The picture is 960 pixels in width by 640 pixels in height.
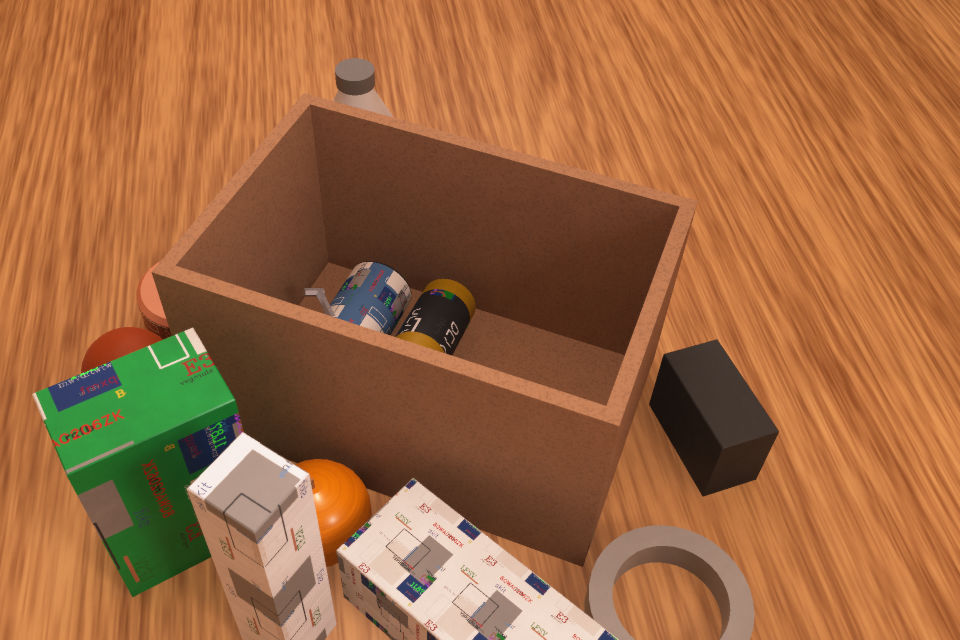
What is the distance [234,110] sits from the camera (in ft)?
3.197

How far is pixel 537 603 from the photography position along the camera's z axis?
572 mm

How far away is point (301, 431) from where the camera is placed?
670 mm

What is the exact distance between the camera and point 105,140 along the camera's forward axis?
3.072 ft

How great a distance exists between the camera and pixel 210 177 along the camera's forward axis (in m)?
0.907

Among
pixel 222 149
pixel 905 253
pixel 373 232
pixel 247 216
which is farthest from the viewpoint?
pixel 222 149

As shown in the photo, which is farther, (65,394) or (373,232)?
(373,232)

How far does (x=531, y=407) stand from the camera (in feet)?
1.807

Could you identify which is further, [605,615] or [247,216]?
[247,216]

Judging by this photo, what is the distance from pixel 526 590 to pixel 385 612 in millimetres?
91

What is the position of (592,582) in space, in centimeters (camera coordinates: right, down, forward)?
(7.3, 17.1, 62.9)

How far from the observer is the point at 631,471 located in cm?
71.3

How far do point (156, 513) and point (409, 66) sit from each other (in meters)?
0.606

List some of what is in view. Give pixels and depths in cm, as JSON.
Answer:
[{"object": "box", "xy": [265, 542], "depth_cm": 47.9}]

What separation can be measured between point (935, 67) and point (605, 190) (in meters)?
0.614

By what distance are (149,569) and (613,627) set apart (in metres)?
0.300

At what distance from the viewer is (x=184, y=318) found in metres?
0.620

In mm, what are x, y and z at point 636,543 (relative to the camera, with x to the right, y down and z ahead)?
(105, 150, 648)
